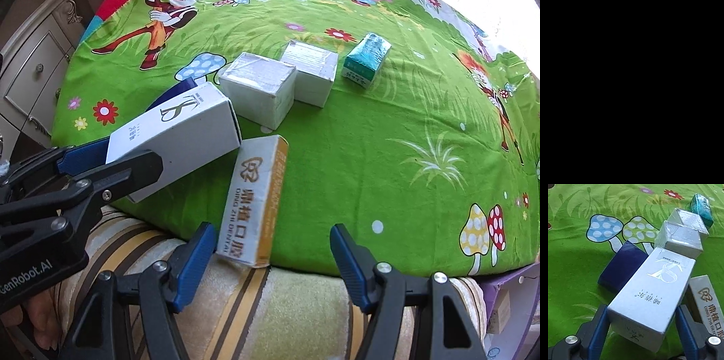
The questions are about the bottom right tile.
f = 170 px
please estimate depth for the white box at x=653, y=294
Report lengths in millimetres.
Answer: 117 millimetres
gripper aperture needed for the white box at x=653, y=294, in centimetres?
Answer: 4.0 centimetres
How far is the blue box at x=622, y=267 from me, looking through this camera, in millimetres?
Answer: 146 millimetres
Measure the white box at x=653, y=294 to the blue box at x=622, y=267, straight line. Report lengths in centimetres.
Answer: 4.3 centimetres
